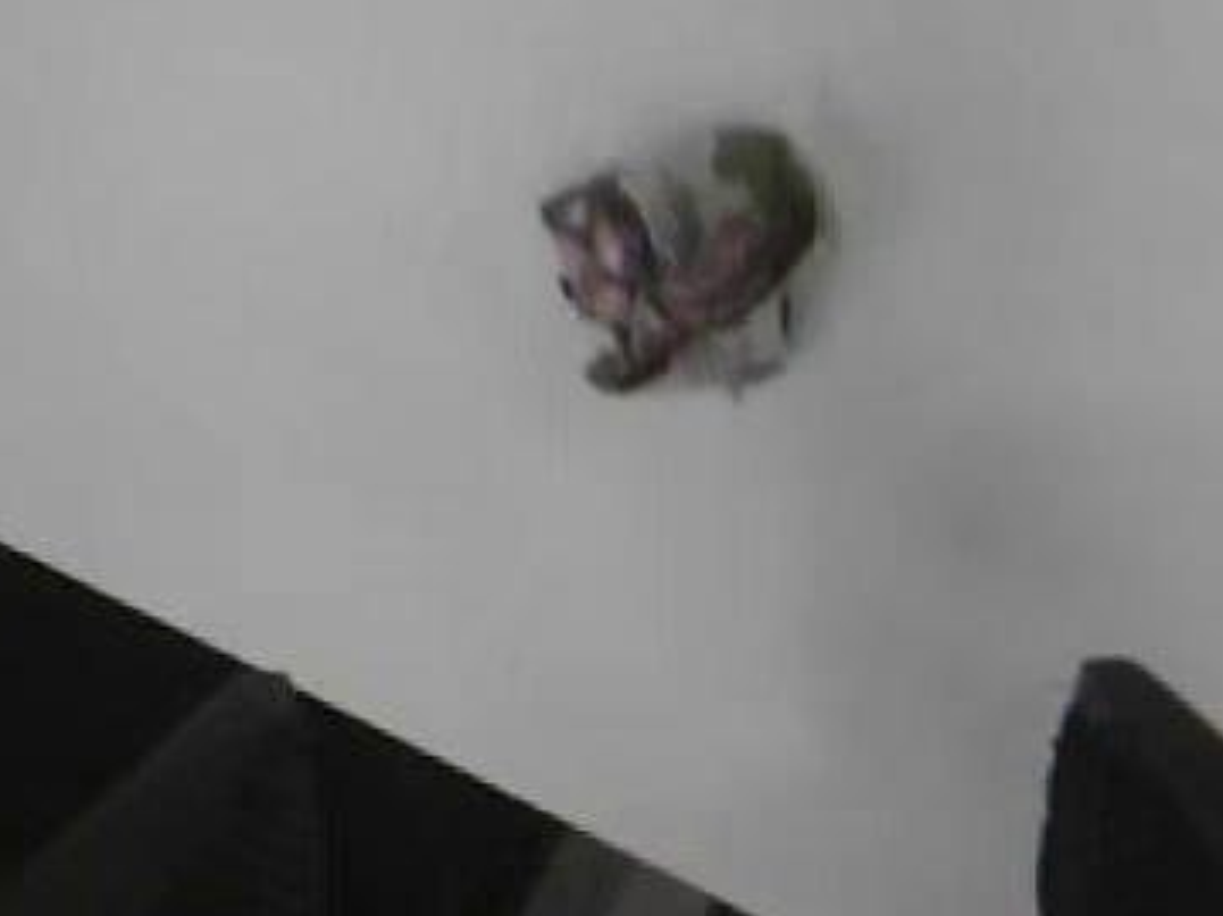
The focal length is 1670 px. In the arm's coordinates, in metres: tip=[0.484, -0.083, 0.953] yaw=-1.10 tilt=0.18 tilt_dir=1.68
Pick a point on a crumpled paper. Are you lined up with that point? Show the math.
Crumpled paper: pixel (686, 263)
Spot straight below the gripper: (808, 180)
Gap right in the picture ~ -0.018 m
Gap up in the picture ~ -0.010 m
Picture right, in the arm's axes = (cos(yaw), sin(yaw)) = (cos(-1.10), sin(-1.10)) = (0.454, -0.891)
Picture up, in the arm's axes = (-sin(yaw), cos(yaw)) = (0.891, 0.454)
Move = gap right * picture right + gap up * picture up = -0.018 * (0.454, -0.891) + (-0.010) * (0.891, 0.454) = (-0.017, 0.011) m
Target = tip + move = (0.484, -0.083) + (-0.017, 0.011) = (0.467, -0.072) m
Distance to move = sqrt((-0.017)**2 + 0.011**2) = 0.02025 m
Lined up (within 0.02 m)? 0.02025 >= 0.02, so no
